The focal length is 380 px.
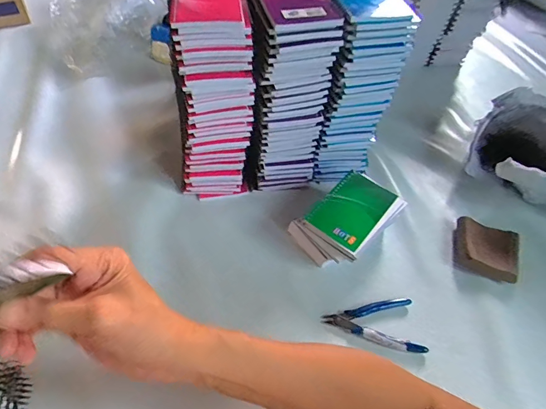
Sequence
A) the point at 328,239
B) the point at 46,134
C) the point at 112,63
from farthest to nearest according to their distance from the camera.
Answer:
the point at 112,63 → the point at 46,134 → the point at 328,239

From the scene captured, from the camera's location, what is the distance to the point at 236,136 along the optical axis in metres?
0.545

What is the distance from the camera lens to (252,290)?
0.514 m

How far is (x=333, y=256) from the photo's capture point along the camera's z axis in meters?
0.533

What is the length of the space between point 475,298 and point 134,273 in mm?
492

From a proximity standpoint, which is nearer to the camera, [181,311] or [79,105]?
[181,311]

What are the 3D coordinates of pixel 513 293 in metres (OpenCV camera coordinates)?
(0.339, 0.126, 0.567)

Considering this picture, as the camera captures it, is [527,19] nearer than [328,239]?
No

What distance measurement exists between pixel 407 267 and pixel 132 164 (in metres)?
0.470

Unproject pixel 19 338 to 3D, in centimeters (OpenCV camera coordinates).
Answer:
(-15.0, 7.9, 21.6)

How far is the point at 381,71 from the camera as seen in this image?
527 millimetres

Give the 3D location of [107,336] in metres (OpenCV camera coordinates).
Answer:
(-0.099, 0.079, 0.223)

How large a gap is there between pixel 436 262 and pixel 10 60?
944mm

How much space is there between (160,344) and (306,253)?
356 mm

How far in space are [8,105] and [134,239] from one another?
440mm

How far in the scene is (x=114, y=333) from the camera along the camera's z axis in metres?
0.225

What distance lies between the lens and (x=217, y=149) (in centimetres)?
55.2

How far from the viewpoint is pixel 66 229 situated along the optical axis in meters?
0.543

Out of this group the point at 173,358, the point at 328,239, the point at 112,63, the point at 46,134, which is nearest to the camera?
the point at 173,358

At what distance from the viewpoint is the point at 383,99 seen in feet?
1.874

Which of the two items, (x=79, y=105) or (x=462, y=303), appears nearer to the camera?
(x=462, y=303)

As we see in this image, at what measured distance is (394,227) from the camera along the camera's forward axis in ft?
1.990

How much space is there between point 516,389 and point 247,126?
0.470m
